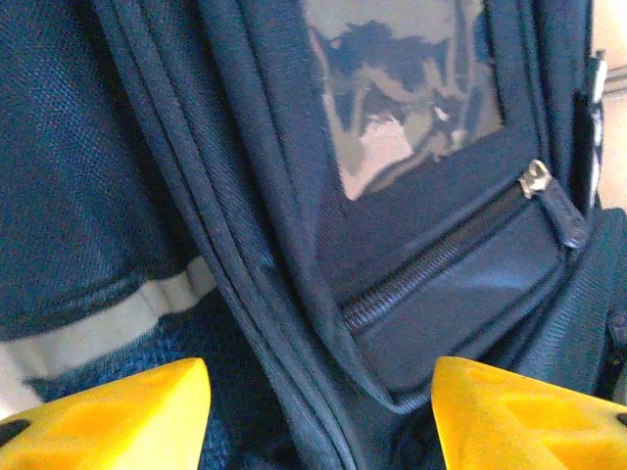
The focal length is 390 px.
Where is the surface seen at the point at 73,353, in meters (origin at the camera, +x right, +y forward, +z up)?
(-0.059, 0.094, -0.030)

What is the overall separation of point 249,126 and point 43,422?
0.069m

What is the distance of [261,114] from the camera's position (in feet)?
0.295

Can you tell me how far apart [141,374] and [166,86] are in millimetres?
62

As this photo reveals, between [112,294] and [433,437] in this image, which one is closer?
[112,294]

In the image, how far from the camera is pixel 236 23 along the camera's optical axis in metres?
0.084

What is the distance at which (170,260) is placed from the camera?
10.7cm

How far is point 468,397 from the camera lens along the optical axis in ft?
0.241

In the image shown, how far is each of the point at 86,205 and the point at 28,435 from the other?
0.052 metres

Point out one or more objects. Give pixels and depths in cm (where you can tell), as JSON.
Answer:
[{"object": "bag", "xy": [275, 196], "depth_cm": 9.4}, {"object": "pocket zip", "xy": [431, 265]}]

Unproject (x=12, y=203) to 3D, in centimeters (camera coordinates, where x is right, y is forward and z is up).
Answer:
(-6.9, 8.7, 0.7)

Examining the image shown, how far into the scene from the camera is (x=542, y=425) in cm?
7.3

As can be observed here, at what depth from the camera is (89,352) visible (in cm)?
9.6

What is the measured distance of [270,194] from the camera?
9.4 cm

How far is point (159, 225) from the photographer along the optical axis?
104mm

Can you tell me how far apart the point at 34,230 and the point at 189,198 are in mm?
38
